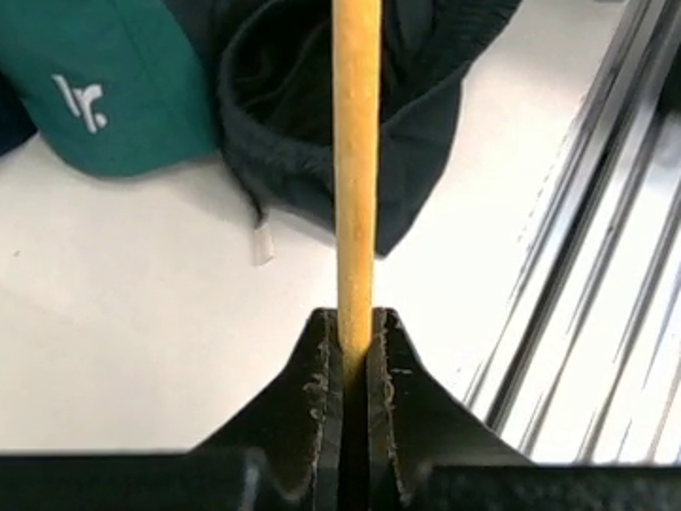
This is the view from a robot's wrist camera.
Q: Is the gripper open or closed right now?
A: Closed around a stick
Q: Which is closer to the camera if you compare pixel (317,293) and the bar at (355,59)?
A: The bar at (355,59)
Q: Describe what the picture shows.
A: A dark gripper holds a yellowish stick above a white surface, with green and black fabric items at the top and shiny metal rails on the right.
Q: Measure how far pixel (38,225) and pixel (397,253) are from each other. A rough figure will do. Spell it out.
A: Eight inches
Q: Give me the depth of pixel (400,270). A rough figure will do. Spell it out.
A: Sixteen inches
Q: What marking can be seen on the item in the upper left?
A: It has a small white logo that looks like stylized letters.
